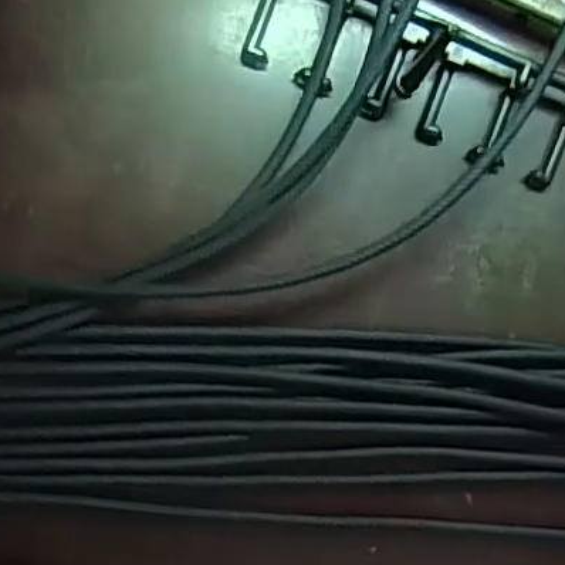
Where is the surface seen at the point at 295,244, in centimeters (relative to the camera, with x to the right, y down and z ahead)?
(0.5, -1.2, 25.9)

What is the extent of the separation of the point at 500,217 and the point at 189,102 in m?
0.108

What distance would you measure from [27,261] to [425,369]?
131 mm

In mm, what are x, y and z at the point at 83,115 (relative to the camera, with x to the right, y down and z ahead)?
(-61, -51, 252)

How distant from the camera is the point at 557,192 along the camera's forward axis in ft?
0.861

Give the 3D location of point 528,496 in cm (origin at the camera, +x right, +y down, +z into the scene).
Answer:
(8.5, 7.4, 26.9)

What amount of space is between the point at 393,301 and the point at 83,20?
131mm

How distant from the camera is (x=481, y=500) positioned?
268 mm

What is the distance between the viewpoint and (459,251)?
0.263m

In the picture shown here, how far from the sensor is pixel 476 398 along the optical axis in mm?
260

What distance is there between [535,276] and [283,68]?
10.8cm

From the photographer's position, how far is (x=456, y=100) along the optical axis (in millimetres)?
260

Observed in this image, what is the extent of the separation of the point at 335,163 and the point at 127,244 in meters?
0.071

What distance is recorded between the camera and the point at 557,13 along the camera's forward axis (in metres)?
0.240

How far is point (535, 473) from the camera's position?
0.874ft

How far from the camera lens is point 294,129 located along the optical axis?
0.249m

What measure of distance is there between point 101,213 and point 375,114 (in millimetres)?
92

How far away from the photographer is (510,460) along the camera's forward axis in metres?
0.263
